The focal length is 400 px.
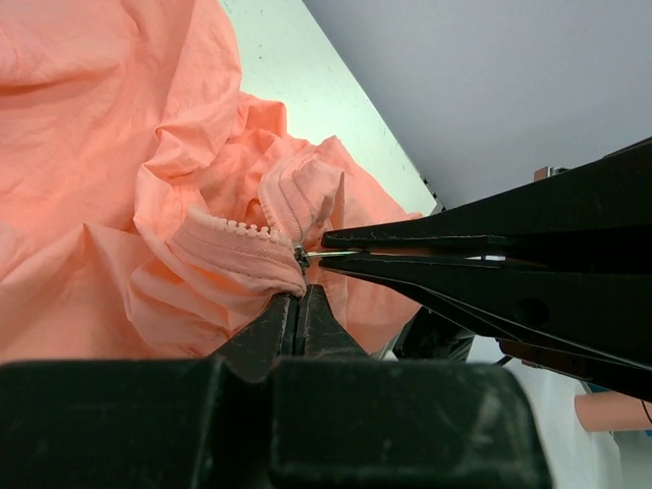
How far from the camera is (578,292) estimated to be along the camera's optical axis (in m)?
0.10

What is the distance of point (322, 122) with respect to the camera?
515mm

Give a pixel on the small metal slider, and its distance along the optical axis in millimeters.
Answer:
[303,258], 143 millimeters

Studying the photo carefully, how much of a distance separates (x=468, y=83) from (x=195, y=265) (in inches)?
23.95

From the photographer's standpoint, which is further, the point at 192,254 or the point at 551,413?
the point at 551,413

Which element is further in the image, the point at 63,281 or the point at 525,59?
the point at 525,59

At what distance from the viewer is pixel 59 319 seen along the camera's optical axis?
0.21 m

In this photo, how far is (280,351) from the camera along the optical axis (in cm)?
8.5

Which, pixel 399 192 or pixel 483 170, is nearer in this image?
pixel 399 192

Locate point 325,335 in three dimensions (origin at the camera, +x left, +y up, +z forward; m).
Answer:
(-0.002, -0.020, 0.094)

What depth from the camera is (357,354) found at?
0.08 m

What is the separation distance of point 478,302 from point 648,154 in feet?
0.18

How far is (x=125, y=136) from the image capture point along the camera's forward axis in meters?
0.29

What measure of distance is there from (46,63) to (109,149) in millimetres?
62

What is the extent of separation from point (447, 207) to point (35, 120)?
0.64m

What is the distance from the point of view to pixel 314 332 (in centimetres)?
9.6

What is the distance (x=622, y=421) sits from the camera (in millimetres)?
675

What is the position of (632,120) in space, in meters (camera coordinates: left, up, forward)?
(-0.433, 0.176, 0.546)
